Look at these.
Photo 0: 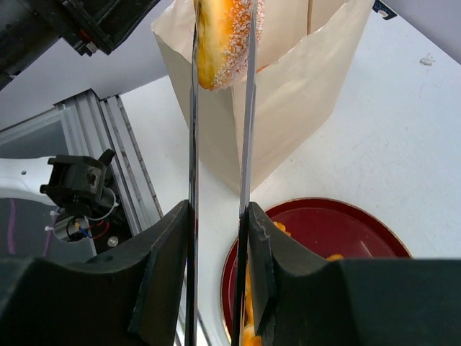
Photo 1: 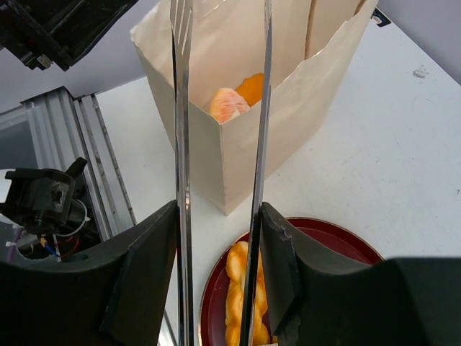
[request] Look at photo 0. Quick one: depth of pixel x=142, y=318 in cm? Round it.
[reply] ~7 cm
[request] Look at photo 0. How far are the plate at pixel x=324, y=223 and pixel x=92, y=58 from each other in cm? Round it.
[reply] ~59 cm
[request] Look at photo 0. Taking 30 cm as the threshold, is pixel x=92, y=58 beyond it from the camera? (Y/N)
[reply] Y
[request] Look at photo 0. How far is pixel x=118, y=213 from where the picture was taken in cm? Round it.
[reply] ~53 cm
